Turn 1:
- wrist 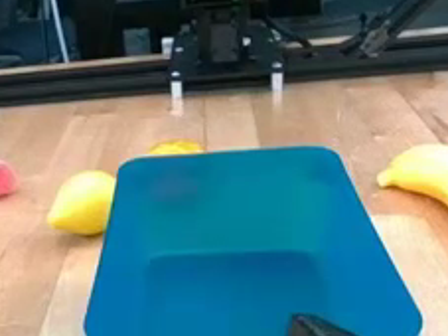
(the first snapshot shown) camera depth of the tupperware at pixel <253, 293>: 15 in.
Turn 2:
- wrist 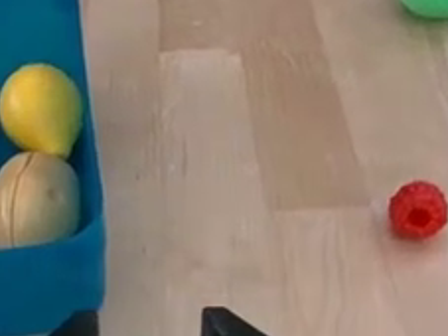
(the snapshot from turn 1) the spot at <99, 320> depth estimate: 10 in.
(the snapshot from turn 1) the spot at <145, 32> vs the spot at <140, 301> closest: The spot at <140, 301>.
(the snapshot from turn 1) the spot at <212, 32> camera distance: 28 in.
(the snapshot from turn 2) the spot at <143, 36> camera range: 16 in.
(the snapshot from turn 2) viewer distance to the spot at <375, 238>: 12 in.
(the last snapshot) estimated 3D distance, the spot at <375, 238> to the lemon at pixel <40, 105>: 7 in.
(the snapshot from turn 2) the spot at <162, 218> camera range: 12 in.
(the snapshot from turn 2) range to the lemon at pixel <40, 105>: 12 in.
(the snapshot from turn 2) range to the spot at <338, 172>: 13 in.
